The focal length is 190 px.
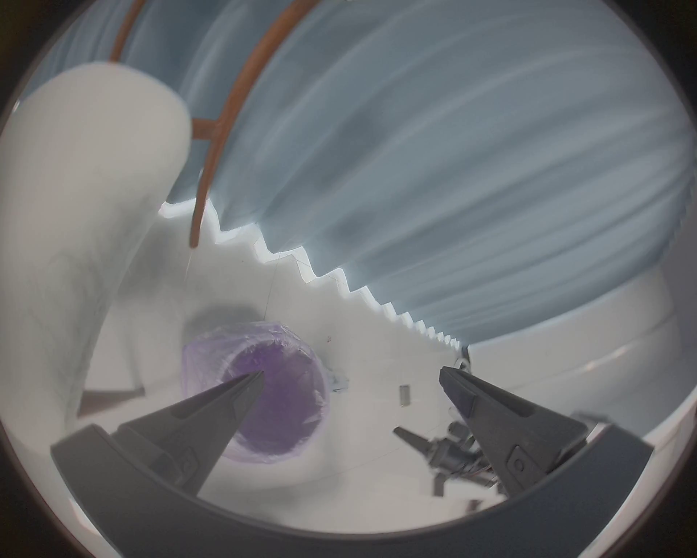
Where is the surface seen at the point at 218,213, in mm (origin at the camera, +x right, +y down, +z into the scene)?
(-397, -202, 486)

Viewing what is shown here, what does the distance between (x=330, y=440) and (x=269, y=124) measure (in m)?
0.907

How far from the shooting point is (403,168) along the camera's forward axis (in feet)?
1.473

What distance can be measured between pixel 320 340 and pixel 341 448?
421 millimetres

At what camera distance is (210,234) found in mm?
526

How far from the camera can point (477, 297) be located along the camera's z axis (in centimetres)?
92.4

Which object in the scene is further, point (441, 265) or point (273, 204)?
point (441, 265)

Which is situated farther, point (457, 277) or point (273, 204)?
point (457, 277)

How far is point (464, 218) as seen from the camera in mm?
540

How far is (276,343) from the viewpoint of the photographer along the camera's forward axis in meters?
0.336

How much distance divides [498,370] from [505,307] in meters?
1.082

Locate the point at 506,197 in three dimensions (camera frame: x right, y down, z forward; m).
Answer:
(0.480, -0.249, 0.440)

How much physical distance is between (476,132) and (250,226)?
0.763m

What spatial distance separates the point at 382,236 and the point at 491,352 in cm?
205.6

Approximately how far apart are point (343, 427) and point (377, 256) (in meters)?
0.685

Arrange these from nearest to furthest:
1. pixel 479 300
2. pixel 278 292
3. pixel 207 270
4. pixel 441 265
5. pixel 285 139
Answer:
pixel 285 139 → pixel 207 270 → pixel 278 292 → pixel 441 265 → pixel 479 300

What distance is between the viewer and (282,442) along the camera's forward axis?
250mm

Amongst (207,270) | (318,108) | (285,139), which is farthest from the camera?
(207,270)

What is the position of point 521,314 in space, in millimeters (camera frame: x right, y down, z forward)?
(1324, 264, 1119)

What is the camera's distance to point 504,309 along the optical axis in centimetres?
105.0

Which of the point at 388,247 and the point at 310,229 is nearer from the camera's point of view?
the point at 310,229

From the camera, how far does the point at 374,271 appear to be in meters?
0.797

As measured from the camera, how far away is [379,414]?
73.6 centimetres
